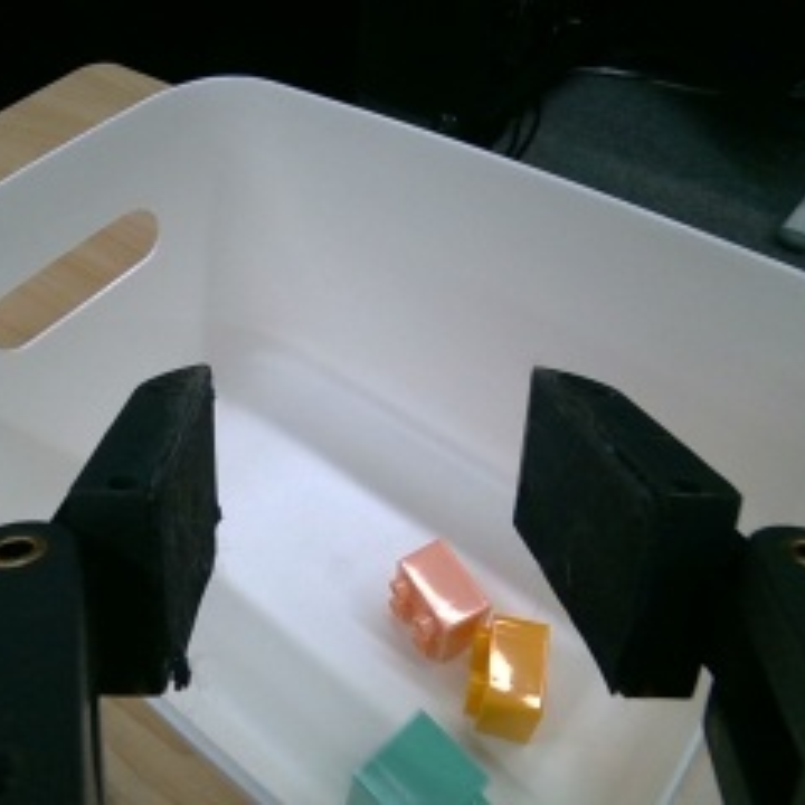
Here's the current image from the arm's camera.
**If the slot handle at (72, 276) were shoved straight away from the pink block at (441, 602), which way would it slide in the camera's view, right or left?
A. right
B. left**
B

**If the photo were rotated 180 degrees, which side of the slot handle at (72, 276) would the orange block at (508, 672) be on, left or right?
A. right
B. left**
B

**Compared with the slot handle at (72, 276), does the teal block at (414, 766) need the focus ring turned more toward minimum focus?
A. yes
B. no**
A

**To drag the bin at (689, 283) toward the middle of the image, which side of it do you hold, right or left?
A. left
B. right**
A

